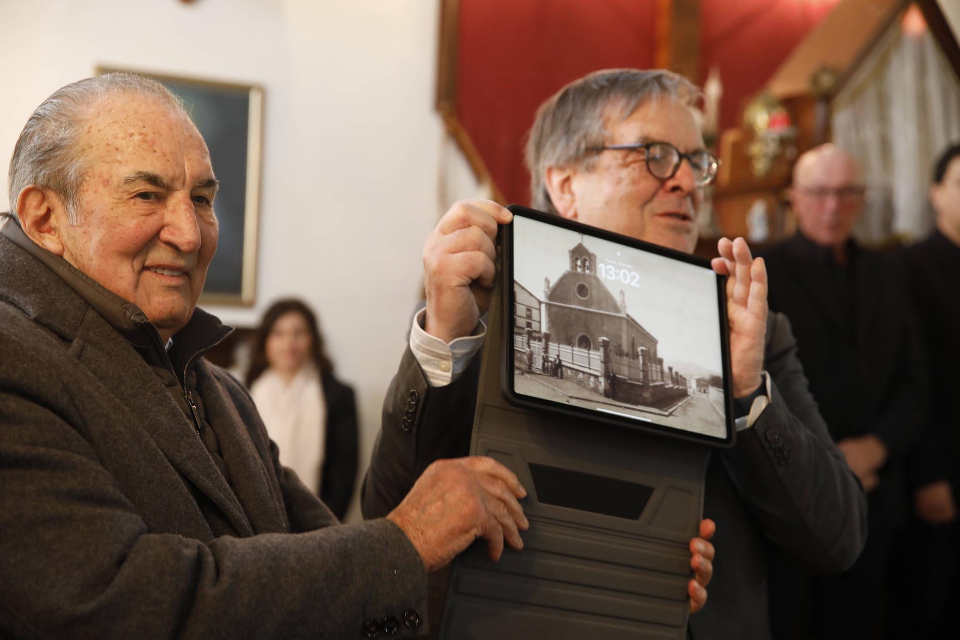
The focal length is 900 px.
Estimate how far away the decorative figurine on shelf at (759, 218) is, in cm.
460.9
